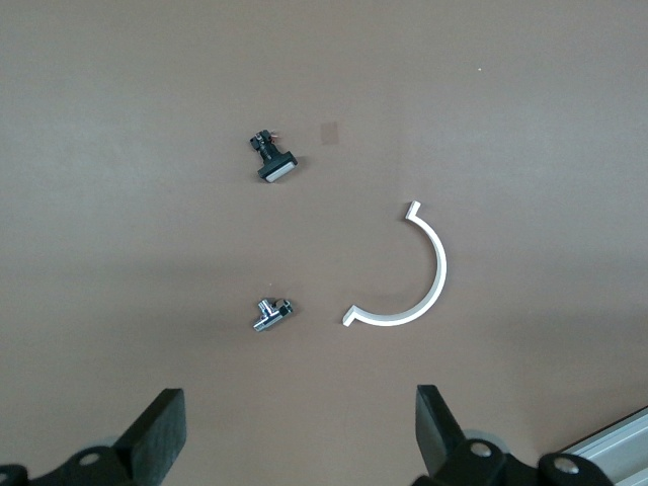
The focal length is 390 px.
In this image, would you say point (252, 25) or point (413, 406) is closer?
point (252, 25)

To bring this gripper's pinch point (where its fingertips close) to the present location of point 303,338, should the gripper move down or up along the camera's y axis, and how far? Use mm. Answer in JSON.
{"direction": "down", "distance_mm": 68}

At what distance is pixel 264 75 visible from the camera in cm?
51.9

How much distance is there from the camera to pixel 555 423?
563 mm

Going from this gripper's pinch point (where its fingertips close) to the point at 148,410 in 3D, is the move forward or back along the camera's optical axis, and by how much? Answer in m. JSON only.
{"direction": "back", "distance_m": 0.034}

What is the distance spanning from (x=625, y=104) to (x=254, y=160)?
0.493 metres

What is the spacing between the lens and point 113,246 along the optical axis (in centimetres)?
55.4

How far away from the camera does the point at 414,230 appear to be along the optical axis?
1.762ft

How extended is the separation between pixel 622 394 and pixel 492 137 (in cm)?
41.0

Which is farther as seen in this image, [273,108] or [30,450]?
[30,450]

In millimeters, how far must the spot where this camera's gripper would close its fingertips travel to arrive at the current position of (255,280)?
399

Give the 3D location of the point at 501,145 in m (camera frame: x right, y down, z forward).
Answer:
(0.233, -0.136, 0.520)

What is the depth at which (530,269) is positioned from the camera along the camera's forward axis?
538 mm

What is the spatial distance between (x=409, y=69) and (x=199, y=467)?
2.120 feet

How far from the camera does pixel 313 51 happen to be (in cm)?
51.4

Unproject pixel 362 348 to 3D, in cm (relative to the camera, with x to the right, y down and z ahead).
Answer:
(5.1, 14.5, 55.9)

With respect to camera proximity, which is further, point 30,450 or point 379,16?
point 30,450

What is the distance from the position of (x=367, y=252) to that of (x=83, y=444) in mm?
518

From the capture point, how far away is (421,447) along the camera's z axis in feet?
0.459

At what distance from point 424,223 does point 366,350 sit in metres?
0.198

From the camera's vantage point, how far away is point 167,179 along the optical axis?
21.26 inches

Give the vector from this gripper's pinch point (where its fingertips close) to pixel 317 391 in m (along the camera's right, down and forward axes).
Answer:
(-0.004, 0.147, 0.405)

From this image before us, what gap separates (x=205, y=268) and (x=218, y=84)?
25.1cm

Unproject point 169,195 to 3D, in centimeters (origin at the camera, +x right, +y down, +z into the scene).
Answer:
(-21.9, -7.1, 54.3)

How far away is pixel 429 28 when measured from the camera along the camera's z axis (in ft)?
1.659
